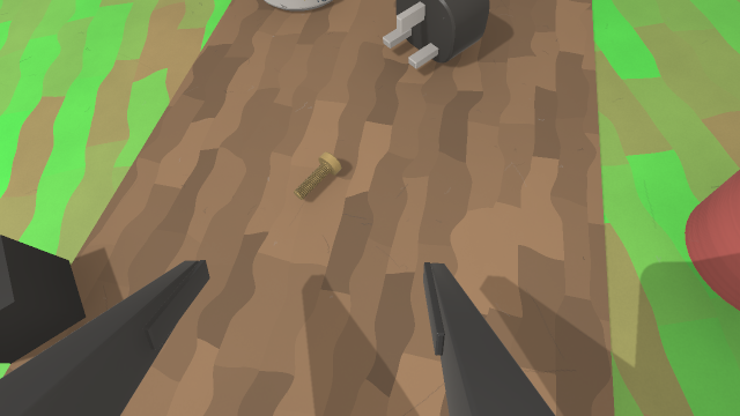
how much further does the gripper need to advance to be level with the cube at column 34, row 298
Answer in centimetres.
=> 1.1 cm
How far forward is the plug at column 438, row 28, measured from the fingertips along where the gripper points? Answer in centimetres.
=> 11.5 cm
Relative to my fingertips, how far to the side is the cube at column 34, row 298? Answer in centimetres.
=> left 11.0 cm
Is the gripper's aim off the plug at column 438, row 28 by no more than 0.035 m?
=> nope
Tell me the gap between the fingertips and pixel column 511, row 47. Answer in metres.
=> 0.176 m
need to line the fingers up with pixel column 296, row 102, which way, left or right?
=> left
